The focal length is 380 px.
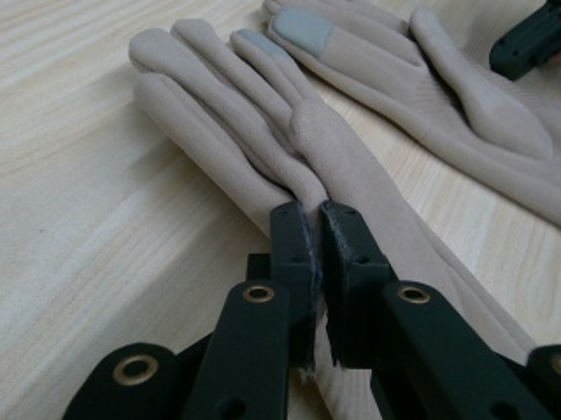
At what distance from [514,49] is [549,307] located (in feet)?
0.468

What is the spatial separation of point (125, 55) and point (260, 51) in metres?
0.057

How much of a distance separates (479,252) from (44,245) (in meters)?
0.170

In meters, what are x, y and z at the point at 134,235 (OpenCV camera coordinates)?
(-0.048, 0.008, 0.125)

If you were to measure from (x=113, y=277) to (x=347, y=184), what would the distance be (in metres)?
0.078

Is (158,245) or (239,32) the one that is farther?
(239,32)

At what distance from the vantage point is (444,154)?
0.189 meters

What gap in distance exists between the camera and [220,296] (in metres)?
0.125

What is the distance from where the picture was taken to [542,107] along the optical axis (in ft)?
0.735

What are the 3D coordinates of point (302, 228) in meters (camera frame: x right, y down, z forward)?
(0.005, 0.004, 0.091)

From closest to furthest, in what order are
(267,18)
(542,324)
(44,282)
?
1. (44,282)
2. (542,324)
3. (267,18)

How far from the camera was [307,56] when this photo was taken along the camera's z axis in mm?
184

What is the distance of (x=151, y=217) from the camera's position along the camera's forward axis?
0.130 meters

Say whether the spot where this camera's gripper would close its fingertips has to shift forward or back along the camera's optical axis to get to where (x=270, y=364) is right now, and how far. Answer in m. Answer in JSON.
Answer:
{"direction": "back", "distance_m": 0.059}

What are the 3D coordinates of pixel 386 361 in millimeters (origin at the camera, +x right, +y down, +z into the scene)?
(20, 29, 72)

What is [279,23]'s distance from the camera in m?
0.184

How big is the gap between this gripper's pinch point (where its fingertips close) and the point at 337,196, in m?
0.014

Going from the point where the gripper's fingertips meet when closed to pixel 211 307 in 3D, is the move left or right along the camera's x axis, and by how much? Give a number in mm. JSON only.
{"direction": "left", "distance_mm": 31}

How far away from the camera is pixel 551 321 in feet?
0.542

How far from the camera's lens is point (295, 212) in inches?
3.84

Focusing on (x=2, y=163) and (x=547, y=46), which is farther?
(x=547, y=46)

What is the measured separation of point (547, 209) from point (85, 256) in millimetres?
211

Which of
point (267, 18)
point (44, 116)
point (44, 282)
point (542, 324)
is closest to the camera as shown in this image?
point (44, 282)

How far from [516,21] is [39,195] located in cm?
34.0

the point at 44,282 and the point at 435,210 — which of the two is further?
the point at 435,210

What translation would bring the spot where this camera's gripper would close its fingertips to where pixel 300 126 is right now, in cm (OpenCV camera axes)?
(-0.3, -3.3, 0.4)

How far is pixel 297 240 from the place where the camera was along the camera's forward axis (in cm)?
8.6
